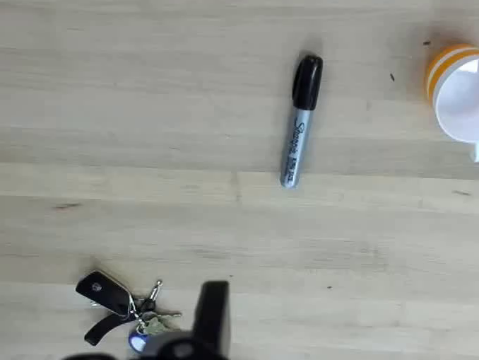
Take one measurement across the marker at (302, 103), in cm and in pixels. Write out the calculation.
Physical span ≈ 14.0 cm
Edges: (290, 187), (310, 55)
Span in pixels = √((310 − 290)² + (187 − 55)²) = 134 px
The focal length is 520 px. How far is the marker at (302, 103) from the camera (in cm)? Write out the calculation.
Distance = focal length × physical span / span in pixels = 520 × 14.0 / 134 = 54.3 cm
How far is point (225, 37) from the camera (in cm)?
50.8
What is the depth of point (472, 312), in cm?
65.8
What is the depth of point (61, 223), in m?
0.633
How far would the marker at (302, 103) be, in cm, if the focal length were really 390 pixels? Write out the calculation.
Distance = focal length × physical span / span in pixels = 390 × 14.0 / 134 = 40.7 cm
